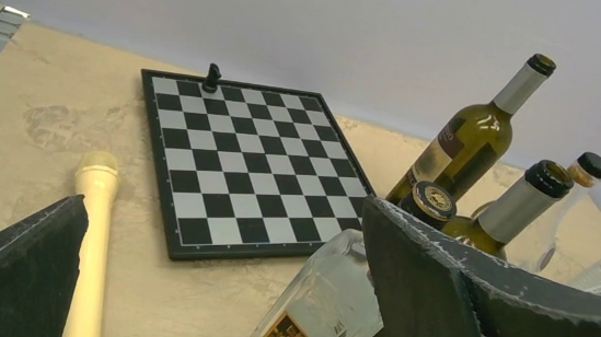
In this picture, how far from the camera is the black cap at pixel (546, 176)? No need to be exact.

about 33 cm

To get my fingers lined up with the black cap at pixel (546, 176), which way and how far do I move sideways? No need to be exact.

right: 22 cm

